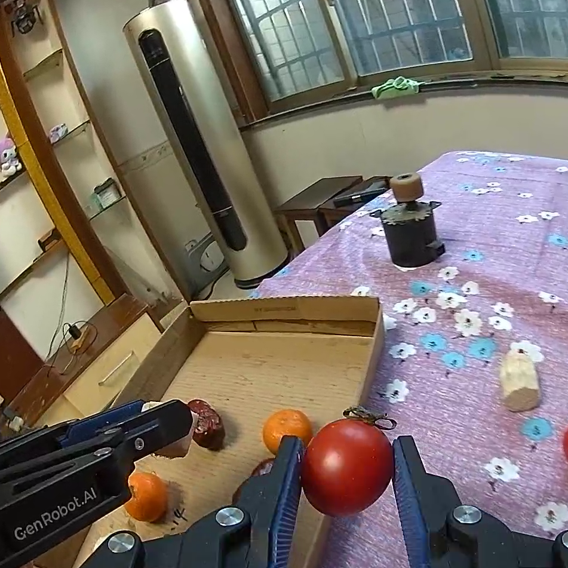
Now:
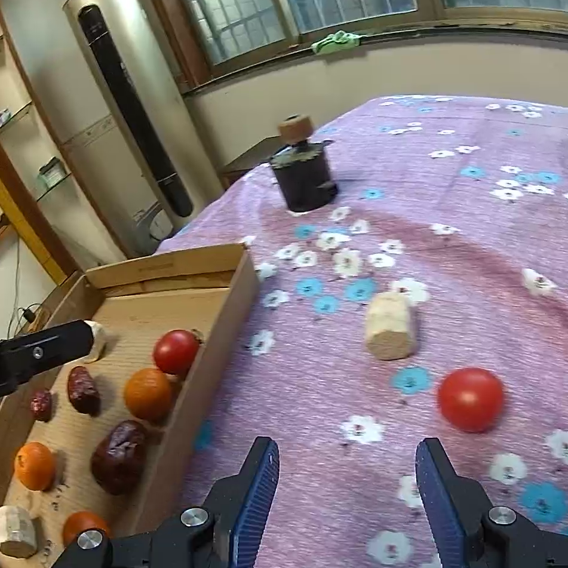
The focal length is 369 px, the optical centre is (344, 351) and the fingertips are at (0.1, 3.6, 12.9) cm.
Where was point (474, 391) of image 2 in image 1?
out of view
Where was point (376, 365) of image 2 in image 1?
[506, 416]
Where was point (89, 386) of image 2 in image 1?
[216, 421]
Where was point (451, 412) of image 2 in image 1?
out of view
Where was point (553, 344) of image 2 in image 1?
out of view
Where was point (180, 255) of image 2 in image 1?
[303, 300]
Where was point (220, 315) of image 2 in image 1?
[369, 366]
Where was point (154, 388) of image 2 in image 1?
[299, 429]
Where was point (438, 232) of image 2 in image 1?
[545, 300]
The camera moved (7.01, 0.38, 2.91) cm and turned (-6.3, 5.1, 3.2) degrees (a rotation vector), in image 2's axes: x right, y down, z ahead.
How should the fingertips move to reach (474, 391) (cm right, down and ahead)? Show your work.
Same point in image 1: out of view, so can't triangulate
Depth ≈ 15.5 cm
Right of the camera ≈ 5.7 cm
Down from the camera ≈ 1.8 cm
Offset = (right, down, depth) − fingertips = (5.7, 1.8, 15.5) − (0.1, 3.6, 12.9) = (5.6, -1.8, 2.6) cm
Is that point where the fingertips would close? no
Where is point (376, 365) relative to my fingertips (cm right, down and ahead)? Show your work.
Same point in image 1: (506, 416)
Lens distortion: too large to triangulate
Depth ≈ 20.6 cm
Right of the camera = (x − centre x) × depth ÷ focal length = (376 − 344) × 20.6 ÷ 369 = 1.8 cm
Down from the camera = (y − centre y) × depth ÷ focal length = (365 − 351) × 20.6 ÷ 369 = 0.8 cm
Offset = (right, down, depth) − fingertips = (1.8, 0.8, 20.6) − (0.1, 3.6, 12.9) = (1.7, -2.8, 7.7) cm
Is that point where the fingertips would close? no
